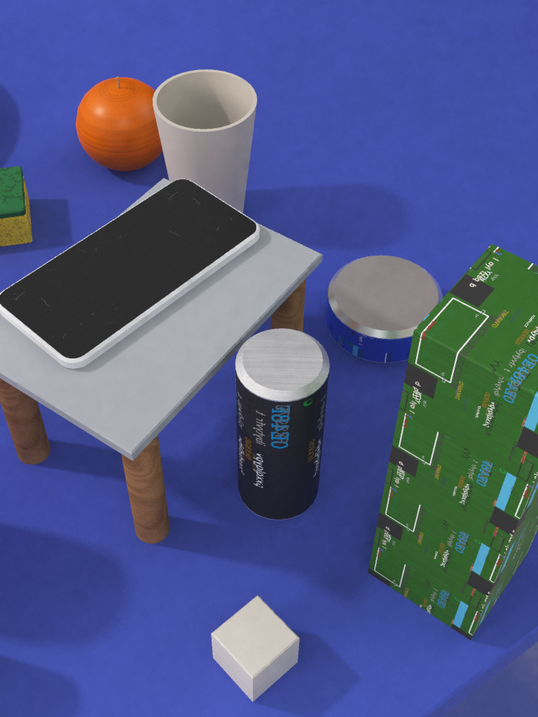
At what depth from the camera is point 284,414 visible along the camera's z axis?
53.9 cm

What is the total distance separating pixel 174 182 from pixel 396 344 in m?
0.194

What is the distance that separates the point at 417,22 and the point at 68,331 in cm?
62.3

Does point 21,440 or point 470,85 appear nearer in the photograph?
point 21,440

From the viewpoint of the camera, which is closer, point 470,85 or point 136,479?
point 136,479

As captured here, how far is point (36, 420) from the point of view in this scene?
627mm

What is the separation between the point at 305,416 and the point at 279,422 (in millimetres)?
15

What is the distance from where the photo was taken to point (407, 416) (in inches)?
18.77

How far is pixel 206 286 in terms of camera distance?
60.1 centimetres

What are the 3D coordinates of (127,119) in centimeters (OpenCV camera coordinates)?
(-11.6, -19.6, 79.9)

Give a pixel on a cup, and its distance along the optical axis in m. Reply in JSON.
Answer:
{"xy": [207, 148], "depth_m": 0.721}

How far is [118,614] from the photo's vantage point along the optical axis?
1.928 feet

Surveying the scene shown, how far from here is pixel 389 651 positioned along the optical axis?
22.63 inches

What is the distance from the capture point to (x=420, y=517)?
1.730ft

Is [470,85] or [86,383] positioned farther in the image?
[470,85]

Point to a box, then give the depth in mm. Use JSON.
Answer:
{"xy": [465, 447], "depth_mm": 463}

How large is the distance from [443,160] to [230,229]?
1.050 ft

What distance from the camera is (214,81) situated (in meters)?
0.760

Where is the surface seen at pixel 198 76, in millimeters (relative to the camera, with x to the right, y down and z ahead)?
(-55, -219, 757)
